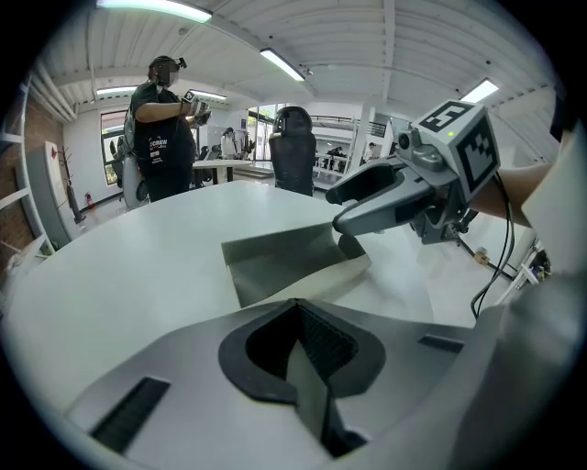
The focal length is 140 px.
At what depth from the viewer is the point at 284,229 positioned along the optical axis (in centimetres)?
24.4

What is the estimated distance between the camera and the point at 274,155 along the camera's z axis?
3.038ft

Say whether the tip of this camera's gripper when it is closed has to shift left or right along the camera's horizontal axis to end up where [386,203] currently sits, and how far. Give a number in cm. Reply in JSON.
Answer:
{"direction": "right", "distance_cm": 7.2}

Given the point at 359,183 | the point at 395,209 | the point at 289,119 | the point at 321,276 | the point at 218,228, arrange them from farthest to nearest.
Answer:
the point at 289,119 > the point at 218,228 > the point at 359,183 > the point at 321,276 > the point at 395,209

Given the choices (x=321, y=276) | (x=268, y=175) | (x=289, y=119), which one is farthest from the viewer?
(x=268, y=175)

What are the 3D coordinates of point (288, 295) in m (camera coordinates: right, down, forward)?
(-0.005, 0.054, 0.114)

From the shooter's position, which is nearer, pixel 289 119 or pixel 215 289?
pixel 215 289

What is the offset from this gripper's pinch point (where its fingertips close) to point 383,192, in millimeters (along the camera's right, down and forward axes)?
(75, -91, 3)

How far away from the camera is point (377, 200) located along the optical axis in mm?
113

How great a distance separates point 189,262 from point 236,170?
5728 mm

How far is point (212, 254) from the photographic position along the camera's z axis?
167mm

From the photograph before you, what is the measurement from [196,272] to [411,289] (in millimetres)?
272

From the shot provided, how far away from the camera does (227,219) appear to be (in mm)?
249

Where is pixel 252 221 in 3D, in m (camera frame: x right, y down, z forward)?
(-0.079, -0.021, 0.255)

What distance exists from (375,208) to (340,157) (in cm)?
367.9

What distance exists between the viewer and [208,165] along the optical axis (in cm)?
120.6

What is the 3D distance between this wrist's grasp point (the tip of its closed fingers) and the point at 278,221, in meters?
0.178

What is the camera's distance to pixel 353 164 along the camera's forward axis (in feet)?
11.060

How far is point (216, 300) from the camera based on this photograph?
0.114 meters

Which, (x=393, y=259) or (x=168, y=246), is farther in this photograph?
(x=393, y=259)

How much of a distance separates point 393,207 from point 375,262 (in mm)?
114

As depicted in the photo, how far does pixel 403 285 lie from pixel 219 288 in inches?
8.83

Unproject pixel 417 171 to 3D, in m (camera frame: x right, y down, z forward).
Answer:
(0.123, -0.062, 0.103)

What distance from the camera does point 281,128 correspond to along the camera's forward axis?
0.726m

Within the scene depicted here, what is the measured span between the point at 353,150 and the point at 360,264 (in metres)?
4.066

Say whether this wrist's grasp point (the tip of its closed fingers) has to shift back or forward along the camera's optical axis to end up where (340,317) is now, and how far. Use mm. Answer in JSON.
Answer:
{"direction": "back", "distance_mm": 34}

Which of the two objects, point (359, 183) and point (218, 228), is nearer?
point (359, 183)
